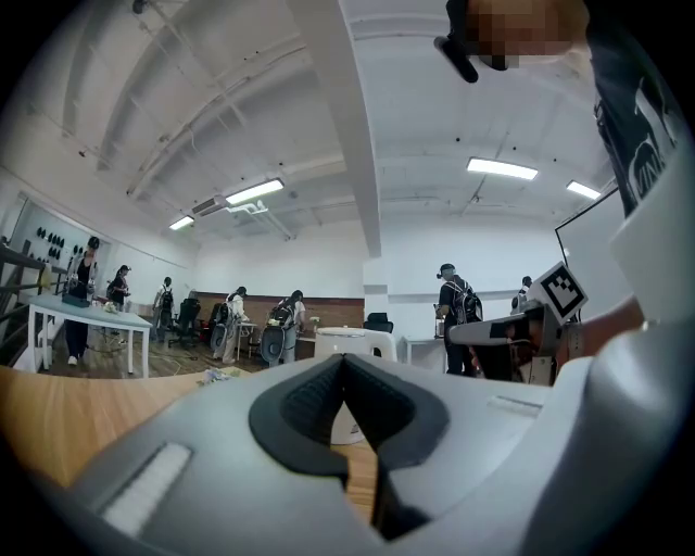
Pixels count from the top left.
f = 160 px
[request] Pixel (x=405, y=155) is how far from the camera? A rough figure will do.
[reply] Approximately 2.1 m
[request] what is distance between pixel (x=253, y=325) and pixel (x=405, y=155)
A rough figure will do.
[reply] Approximately 4.3 m
[request] Next, the distance between pixel (x=239, y=346) and pixel (x=432, y=292). A rough figure will do.
[reply] Approximately 4.1 m
[request] Would you say pixel (x=239, y=346) sits under 5 m away from the camera?
[reply] Yes
